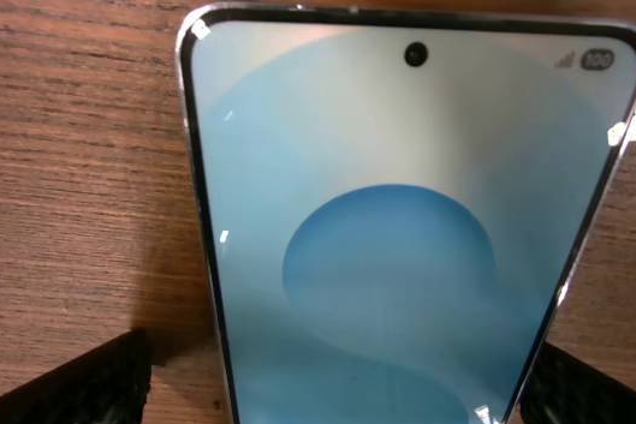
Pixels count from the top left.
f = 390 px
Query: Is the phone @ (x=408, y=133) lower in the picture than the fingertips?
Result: no
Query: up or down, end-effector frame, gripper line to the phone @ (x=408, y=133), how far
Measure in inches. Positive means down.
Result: -2.2
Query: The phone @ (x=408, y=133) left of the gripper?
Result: no
